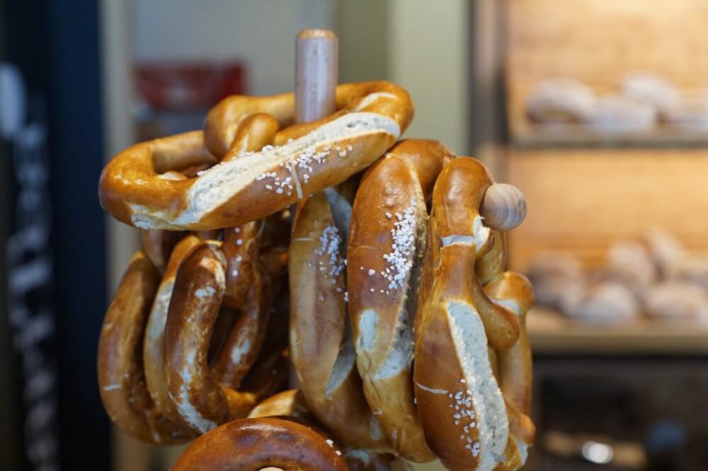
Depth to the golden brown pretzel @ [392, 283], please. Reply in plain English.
It's roughly 551mm from the lens.
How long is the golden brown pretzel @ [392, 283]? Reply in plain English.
It's about 145mm long.
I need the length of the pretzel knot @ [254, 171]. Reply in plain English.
It's 155mm long.
